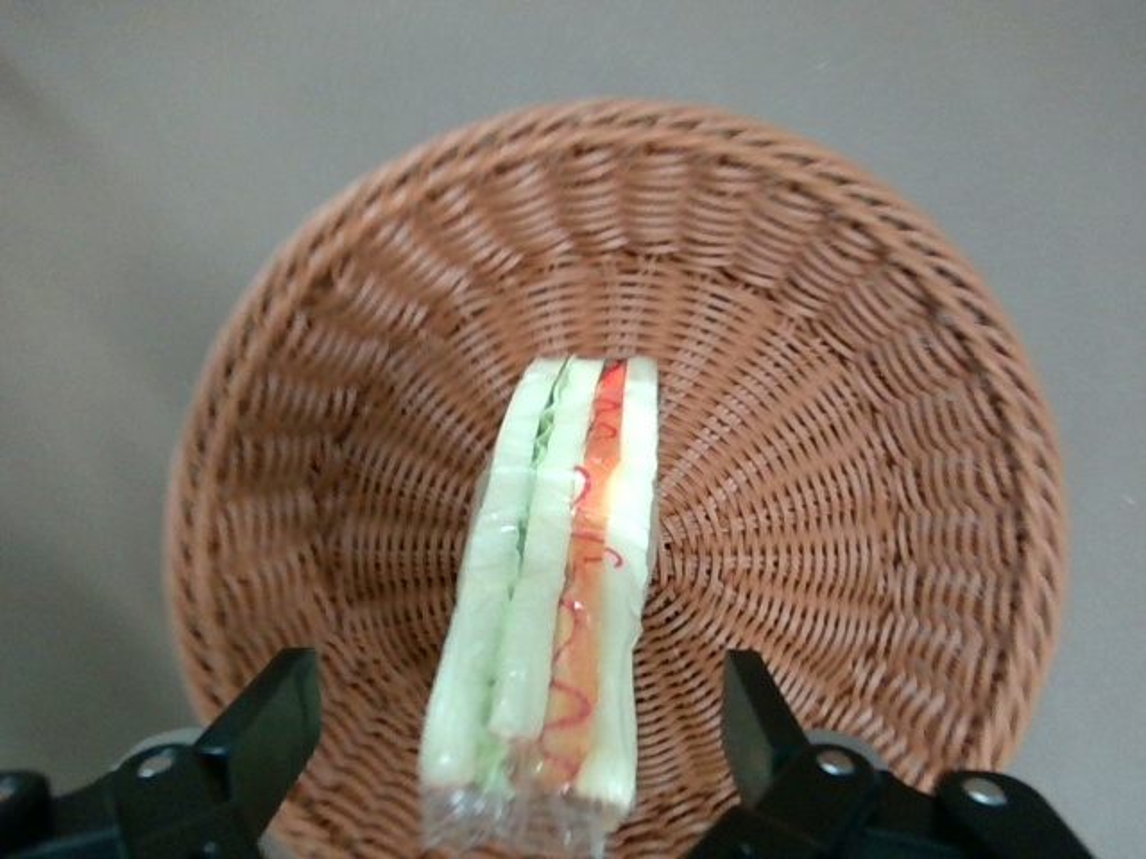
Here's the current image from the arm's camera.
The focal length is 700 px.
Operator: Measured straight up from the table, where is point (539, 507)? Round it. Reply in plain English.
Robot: It's 0.08 meters up.
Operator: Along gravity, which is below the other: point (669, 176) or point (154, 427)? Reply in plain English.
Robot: It's point (154, 427).
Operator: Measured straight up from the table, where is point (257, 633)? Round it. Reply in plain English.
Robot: It's 0.04 meters up.
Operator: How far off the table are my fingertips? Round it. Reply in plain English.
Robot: The tips are 0.11 meters up.
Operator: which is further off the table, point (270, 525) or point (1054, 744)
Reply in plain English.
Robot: Point (270, 525) is higher.
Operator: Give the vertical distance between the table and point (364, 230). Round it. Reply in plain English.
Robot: Its height is 0.05 meters.
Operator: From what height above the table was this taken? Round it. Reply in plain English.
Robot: It's 0.27 meters up.
